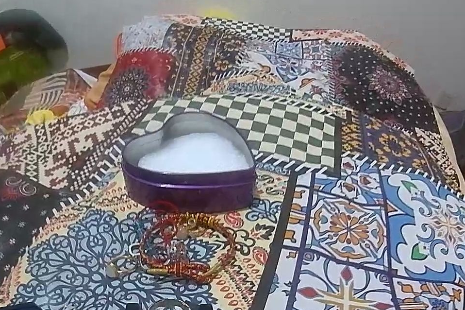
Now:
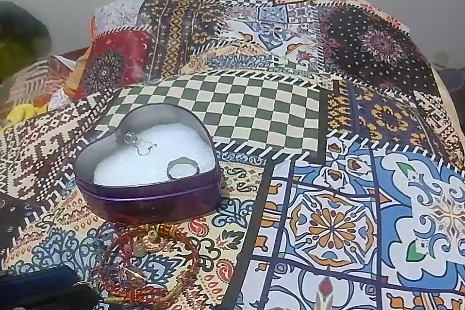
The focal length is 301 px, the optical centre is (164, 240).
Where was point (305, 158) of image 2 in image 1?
[324, 172]
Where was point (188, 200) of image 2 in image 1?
[226, 195]
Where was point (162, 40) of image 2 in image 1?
[185, 64]
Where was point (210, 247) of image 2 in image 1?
[246, 236]
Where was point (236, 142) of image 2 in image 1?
[263, 154]
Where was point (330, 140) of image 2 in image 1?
[344, 159]
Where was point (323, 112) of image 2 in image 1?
[338, 137]
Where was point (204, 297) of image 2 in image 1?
[244, 275]
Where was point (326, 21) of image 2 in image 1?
[338, 59]
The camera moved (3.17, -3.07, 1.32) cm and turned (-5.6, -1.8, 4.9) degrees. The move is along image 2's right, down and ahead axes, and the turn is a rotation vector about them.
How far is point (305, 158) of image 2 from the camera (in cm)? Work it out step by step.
Same point in image 1: (324, 172)
Lens distortion: too large to triangulate
Depth by eye: about 20.3 cm
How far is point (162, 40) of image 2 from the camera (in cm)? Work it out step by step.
Same point in image 1: (185, 64)
Lens distortion: too large to triangulate
Depth by eye: about 50.6 cm
